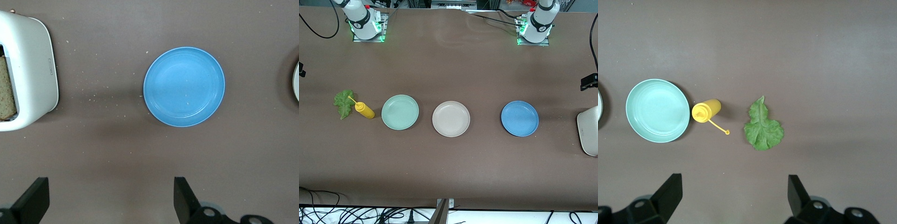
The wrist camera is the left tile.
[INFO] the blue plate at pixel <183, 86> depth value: 21.1 inches.
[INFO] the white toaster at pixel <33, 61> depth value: 16.1 inches.
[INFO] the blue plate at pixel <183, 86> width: 7.9 inches.
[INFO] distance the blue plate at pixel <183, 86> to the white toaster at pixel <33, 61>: 13.8 inches.
